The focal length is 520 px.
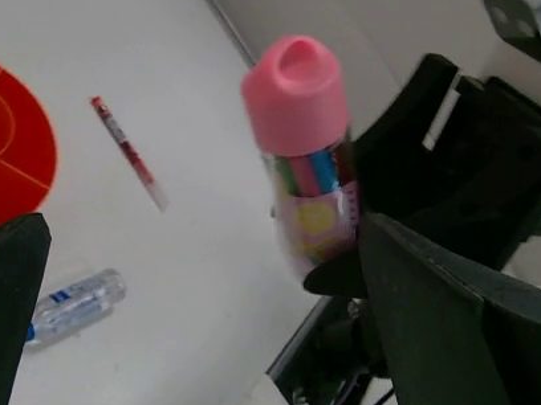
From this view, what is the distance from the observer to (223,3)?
841mm

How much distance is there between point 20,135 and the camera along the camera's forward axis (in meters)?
0.394

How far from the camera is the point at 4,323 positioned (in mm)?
118

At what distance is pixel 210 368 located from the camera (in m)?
0.524

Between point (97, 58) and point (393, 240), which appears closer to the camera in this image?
point (393, 240)

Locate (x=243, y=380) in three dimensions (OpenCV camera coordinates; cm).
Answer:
(-2.9, 18.4, 54.9)

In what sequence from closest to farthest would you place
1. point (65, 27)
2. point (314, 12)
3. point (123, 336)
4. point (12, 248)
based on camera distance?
point (12, 248) < point (123, 336) < point (65, 27) < point (314, 12)

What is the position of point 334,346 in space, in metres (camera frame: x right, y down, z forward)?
(0.073, 0.165, 0.619)

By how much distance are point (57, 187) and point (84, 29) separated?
211 millimetres

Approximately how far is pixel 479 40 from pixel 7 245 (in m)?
0.716

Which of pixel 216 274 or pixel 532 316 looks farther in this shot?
pixel 216 274

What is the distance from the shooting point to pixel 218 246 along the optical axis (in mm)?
597

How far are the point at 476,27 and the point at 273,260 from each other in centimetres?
41.1

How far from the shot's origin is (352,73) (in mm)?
803

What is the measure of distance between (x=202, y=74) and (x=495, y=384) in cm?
66.0

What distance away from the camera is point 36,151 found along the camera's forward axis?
390 millimetres

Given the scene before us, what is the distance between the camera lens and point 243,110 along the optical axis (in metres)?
0.733

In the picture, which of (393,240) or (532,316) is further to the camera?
(393,240)

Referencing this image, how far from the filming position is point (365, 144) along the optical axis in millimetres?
286

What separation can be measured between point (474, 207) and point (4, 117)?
29.3 cm

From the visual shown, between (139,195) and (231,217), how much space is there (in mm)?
129

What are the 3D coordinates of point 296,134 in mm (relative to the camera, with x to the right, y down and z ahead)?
(10, -28, 210)

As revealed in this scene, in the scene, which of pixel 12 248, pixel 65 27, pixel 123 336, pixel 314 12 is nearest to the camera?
pixel 12 248
